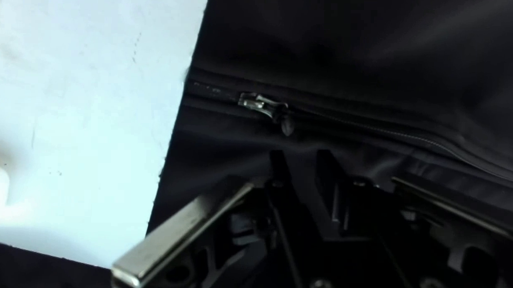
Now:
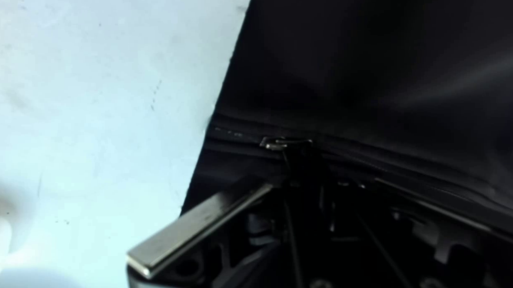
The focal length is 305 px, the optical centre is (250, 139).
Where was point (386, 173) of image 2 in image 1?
[360, 130]
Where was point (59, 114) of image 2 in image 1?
[48, 66]
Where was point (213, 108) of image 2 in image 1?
[190, 60]
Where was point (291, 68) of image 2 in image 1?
[263, 22]
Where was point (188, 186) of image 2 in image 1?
[170, 139]
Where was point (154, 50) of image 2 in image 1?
[133, 3]
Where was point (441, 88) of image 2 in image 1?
[409, 42]
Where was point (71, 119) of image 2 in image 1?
[59, 71]
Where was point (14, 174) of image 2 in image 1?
[9, 126]
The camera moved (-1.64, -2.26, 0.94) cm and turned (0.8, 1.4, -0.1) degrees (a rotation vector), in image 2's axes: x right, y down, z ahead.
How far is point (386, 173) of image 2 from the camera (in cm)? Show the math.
In image 1: (360, 130)
Lens distortion: small
Without the rotation = (360, 130) rotated by (-0.8, -1.4, 0.1) degrees = (352, 135)
Shift in y = 135 - 173 = -38 px
Pixels from centre = 135 - 139 = -4 px
Depth = (focal length × move down - pixels from centre × move ahead) / shift = (305 × (-2.26) - (-4) × 0.94) / (-38) = (-689.3 - (-3.76)) / (-38) = -685.54 / (-38) = 18.0 cm
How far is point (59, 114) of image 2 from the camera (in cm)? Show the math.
In image 1: (48, 66)
Lens distortion: small
Without the rotation = (48, 66) rotated by (-0.8, -1.4, 0.1) degrees = (38, 69)
Shift in y = 69 - 114 = -45 px
Pixels from centre = 69 - 139 = -70 px
Depth = (focal length × move down - pixels from centre × move ahead) / shift = (305 × (-2.26) - (-70) × 0.94) / (-45) = (-689.3 - (-65.8)) / (-45) = -623.5 / (-45) = 13.9 cm
